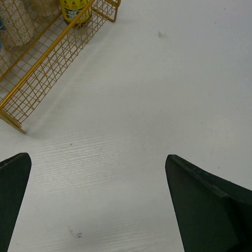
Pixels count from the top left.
The yellow-labelled bottle at (74,0) lies to the gripper's left.
Depth-wise, along the approach, the yellow-labelled bottle at (74,0) lies in front of the fingers by 9.5 inches.
